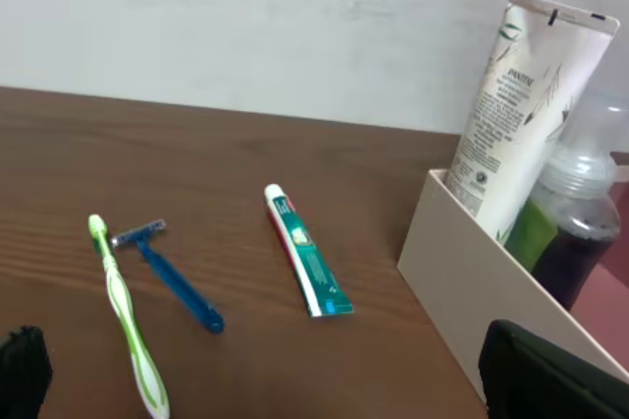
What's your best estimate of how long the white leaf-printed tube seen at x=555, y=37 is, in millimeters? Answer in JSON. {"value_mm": 126}
